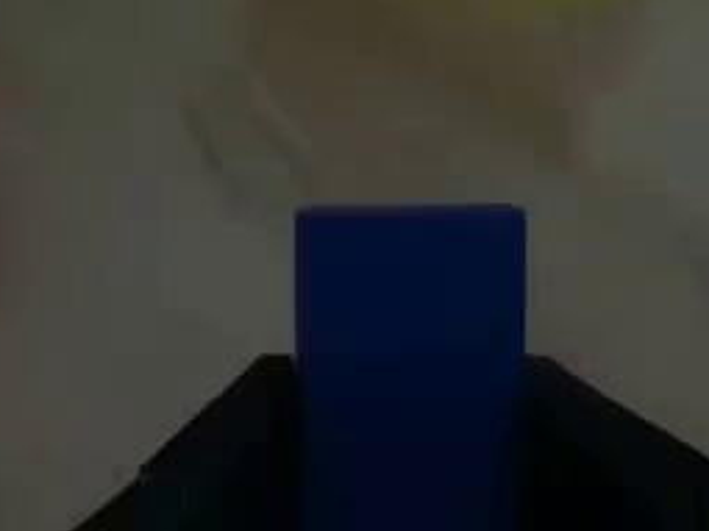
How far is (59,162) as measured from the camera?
0.192 meters

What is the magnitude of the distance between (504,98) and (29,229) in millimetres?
105

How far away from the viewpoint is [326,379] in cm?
9.3

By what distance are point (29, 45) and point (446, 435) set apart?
147 millimetres

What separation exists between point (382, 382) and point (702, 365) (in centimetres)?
10.9

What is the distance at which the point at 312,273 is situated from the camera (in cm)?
9.3

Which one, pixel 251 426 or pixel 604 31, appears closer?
pixel 251 426

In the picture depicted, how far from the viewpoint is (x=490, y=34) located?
0.191 meters

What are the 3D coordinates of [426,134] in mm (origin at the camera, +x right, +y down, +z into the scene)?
(15, -27, 188)

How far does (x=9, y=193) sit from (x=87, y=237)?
0.021 metres

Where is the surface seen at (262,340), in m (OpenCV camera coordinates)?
(-0.019, 0.015, 0.185)

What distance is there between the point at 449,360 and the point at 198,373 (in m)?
0.102

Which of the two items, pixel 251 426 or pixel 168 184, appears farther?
pixel 168 184

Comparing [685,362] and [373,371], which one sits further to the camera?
[685,362]

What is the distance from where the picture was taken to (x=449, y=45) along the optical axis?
7.51 inches

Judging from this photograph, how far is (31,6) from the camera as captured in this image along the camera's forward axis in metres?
0.197

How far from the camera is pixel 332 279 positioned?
0.305ft

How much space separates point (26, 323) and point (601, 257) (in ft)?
0.394

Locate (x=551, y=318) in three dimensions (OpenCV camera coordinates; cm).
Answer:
(3.9, 1.0, 18.2)

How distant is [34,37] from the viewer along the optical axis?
19.7 cm

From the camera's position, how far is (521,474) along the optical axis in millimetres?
95
